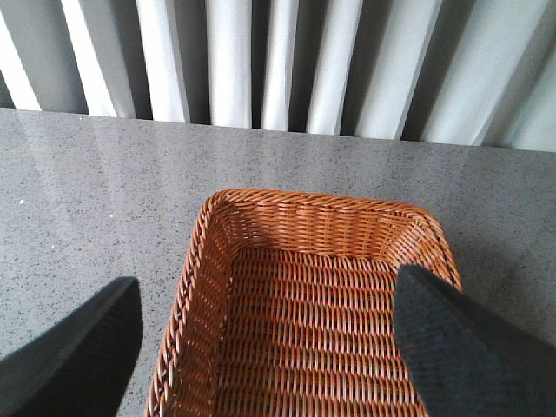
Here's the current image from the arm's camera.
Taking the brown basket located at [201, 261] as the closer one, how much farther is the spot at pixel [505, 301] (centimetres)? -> 6.3
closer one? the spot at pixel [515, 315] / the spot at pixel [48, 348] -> spot at pixel [48, 348]
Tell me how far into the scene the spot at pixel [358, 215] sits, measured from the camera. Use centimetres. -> 45.1
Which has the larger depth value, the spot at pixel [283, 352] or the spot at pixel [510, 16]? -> spot at pixel [510, 16]
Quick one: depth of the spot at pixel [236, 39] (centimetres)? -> 56.9
